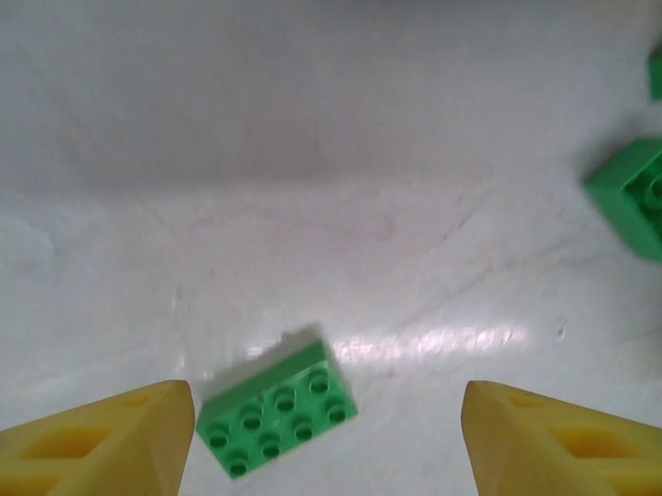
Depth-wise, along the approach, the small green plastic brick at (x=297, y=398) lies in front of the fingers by 6 cm.
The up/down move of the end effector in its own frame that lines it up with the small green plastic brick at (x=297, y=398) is 6 cm down.
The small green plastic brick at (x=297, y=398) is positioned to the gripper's left.
